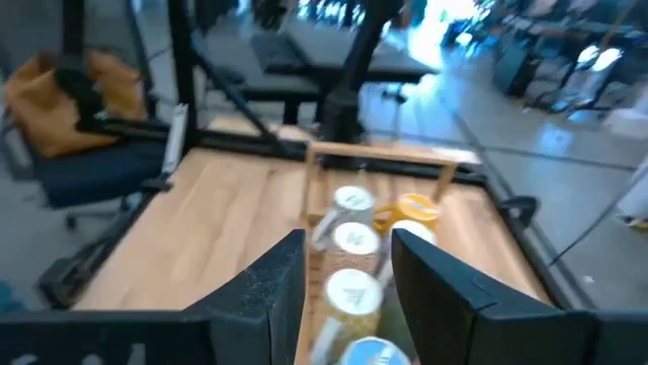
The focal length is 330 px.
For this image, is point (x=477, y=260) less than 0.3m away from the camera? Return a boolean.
False
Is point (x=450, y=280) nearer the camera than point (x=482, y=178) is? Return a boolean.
True
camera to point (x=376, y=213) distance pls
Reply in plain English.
0.604m from the camera.
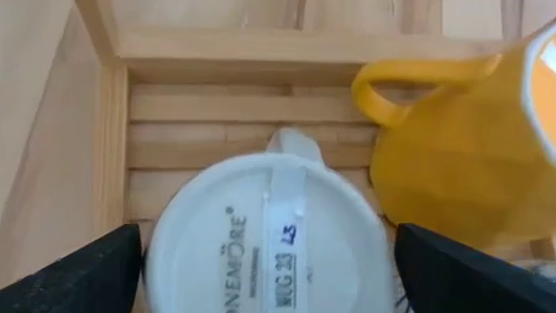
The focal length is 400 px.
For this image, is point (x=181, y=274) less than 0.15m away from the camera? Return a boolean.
True
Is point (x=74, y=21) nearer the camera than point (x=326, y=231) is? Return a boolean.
False
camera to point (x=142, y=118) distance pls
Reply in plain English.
0.215m from the camera.
